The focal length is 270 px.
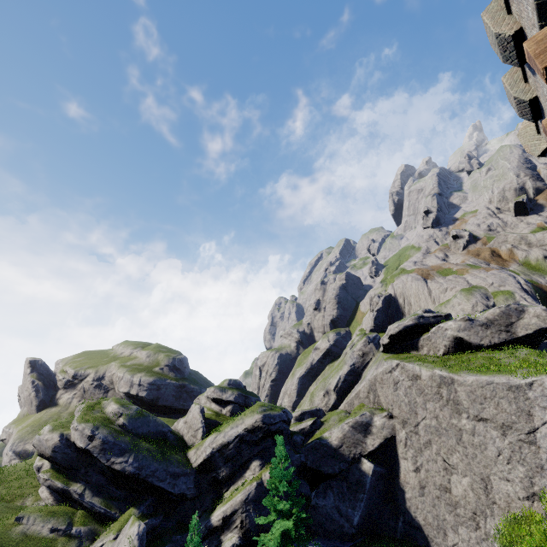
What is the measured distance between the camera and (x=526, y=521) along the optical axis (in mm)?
18312

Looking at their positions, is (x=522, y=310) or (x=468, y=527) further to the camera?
(x=522, y=310)

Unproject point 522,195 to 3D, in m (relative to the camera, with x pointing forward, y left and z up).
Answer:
(76.25, -69.46, 21.80)

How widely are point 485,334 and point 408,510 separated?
2136 cm

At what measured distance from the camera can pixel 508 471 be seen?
2186 centimetres

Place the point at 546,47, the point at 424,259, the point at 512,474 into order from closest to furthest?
the point at 546,47
the point at 512,474
the point at 424,259

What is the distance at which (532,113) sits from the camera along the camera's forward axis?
10.5m

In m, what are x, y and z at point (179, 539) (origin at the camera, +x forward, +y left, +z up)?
(27.08, 9.35, -26.36)

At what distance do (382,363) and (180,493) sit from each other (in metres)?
27.3

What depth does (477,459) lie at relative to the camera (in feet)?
78.3

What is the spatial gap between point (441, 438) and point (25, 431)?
6569cm

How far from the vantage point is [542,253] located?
56.8m

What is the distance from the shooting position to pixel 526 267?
5644 centimetres

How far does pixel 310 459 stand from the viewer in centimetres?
3241

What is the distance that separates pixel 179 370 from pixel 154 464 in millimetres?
33747

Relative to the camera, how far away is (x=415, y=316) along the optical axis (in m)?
36.9

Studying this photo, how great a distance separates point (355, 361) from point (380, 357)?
9710 millimetres

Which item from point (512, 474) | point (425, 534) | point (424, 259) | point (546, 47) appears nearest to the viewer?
point (546, 47)

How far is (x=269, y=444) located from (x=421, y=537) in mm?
17680

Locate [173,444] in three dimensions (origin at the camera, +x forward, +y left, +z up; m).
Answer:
(32.50, 11.83, -20.26)

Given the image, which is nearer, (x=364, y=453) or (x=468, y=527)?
(x=468, y=527)

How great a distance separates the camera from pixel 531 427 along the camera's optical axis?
21.0 meters

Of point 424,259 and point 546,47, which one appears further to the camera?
point 424,259
